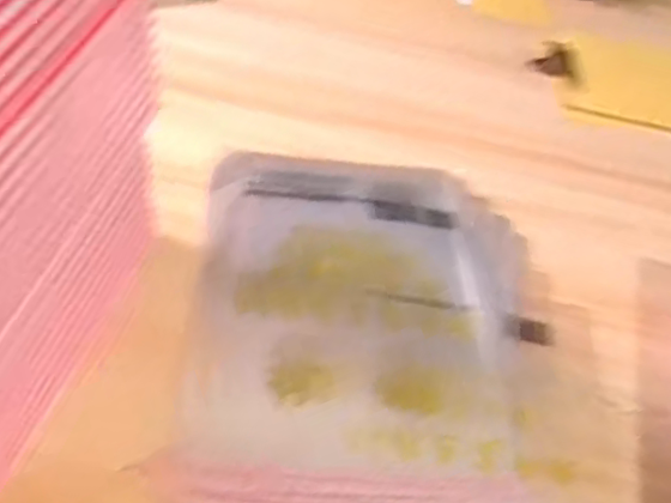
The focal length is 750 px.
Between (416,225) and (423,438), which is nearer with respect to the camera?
(423,438)

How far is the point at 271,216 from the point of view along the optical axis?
637 mm

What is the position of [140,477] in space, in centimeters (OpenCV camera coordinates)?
(-12.0, 13.9, 45.6)

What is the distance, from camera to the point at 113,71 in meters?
0.483

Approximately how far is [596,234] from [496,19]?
361mm

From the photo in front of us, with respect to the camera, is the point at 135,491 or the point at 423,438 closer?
the point at 135,491

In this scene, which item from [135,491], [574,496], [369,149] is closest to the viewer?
[135,491]

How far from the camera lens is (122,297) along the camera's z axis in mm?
535

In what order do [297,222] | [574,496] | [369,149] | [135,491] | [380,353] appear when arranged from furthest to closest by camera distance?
[369,149], [297,222], [380,353], [574,496], [135,491]

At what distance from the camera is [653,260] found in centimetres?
68.8

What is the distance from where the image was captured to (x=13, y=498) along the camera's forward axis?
1.416ft

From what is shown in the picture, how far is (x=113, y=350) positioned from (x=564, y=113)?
1.921 feet

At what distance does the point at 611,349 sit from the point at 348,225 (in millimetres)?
236

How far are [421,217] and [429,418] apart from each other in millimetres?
220

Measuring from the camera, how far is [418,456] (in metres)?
0.492

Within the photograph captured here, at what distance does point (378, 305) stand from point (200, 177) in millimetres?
205

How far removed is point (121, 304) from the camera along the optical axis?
53.2 centimetres

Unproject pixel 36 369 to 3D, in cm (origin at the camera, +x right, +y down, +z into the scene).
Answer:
(-19.5, 7.7, 48.5)

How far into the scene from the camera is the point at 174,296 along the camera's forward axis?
550 mm

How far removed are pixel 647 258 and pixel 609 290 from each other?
58mm

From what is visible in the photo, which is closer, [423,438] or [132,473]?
[132,473]

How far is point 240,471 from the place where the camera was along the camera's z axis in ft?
1.529

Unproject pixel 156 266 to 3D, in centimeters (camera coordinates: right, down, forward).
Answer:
(-13.6, 1.1, 56.6)
